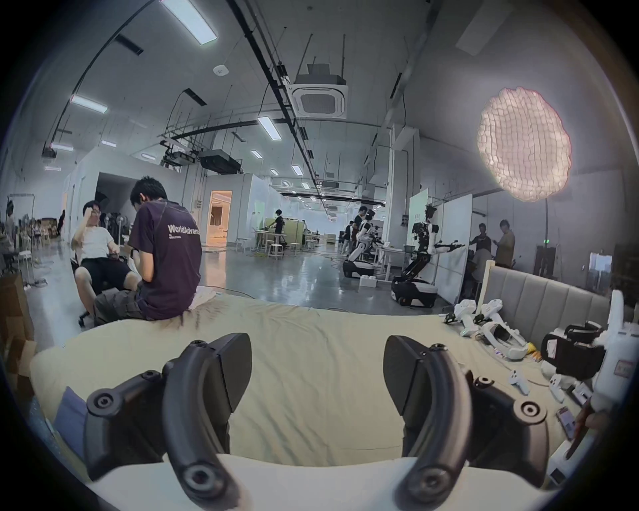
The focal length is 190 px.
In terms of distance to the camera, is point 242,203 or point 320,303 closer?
point 320,303

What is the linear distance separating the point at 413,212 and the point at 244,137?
6453mm

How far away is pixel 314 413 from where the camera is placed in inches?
13.52

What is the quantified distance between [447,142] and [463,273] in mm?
5694

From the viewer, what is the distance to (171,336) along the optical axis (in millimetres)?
512

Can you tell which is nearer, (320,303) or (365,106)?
(320,303)

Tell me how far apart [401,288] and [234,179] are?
6881 mm

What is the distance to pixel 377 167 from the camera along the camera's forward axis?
6.553 meters

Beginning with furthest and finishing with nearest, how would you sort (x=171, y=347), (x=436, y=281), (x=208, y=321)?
(x=436, y=281) > (x=208, y=321) > (x=171, y=347)

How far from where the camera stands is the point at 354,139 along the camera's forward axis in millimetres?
6151

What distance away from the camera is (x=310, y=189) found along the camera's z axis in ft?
24.771

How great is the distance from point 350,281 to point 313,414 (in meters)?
3.541

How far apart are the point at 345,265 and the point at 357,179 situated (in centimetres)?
499.3

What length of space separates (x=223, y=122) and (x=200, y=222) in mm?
3906

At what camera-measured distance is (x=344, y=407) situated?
0.369 metres

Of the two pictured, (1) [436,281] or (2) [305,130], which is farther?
(2) [305,130]

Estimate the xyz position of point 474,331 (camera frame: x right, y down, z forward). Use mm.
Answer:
(785, 384, 700)

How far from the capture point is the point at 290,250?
7001 millimetres

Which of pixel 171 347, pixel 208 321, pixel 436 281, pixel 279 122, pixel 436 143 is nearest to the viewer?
pixel 171 347

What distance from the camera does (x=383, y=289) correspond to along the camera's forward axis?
11.094 feet

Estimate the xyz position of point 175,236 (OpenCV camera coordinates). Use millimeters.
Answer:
(-593, -83, 627)

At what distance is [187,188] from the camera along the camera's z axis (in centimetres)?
576.3

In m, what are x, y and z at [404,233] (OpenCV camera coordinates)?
(2.622, -0.720, 5.476)
